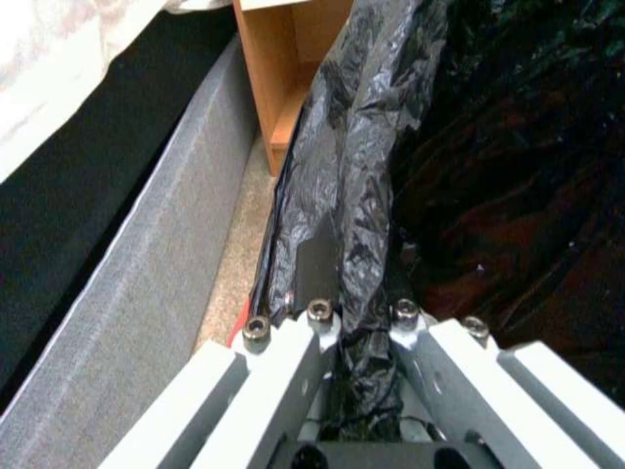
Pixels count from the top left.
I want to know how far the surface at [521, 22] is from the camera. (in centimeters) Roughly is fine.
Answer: 15 centimeters
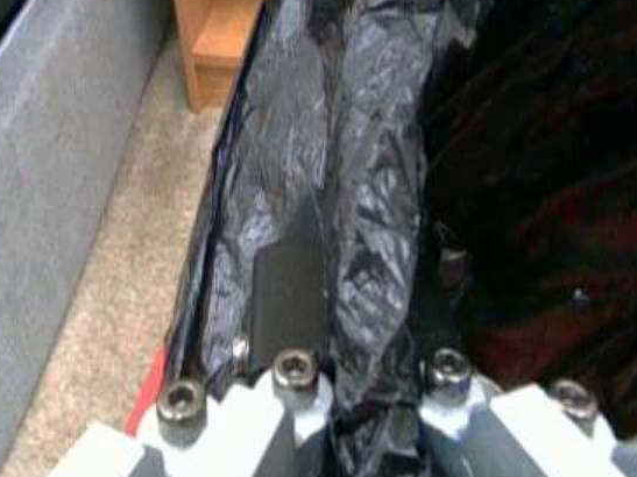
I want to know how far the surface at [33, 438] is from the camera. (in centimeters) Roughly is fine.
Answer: 48 centimeters
